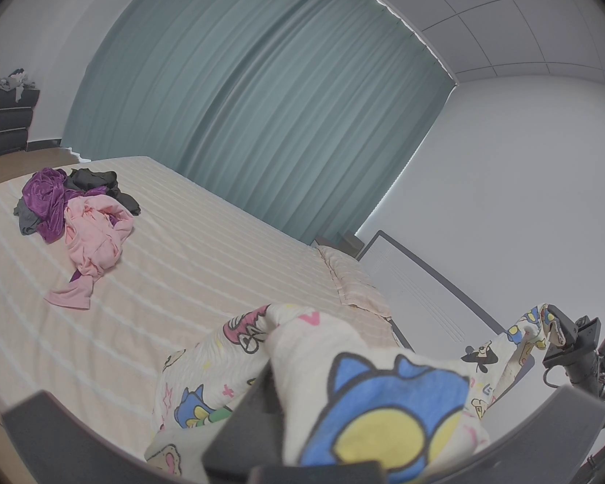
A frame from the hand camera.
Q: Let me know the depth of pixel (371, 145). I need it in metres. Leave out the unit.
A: 1.599
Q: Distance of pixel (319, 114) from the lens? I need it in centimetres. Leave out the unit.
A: 140.7
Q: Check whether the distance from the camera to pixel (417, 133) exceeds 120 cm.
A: yep
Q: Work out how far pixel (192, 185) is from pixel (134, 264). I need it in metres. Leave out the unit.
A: 0.949
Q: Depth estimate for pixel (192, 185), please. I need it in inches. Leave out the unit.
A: 46.5
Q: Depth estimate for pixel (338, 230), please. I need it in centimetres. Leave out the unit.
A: 198.2
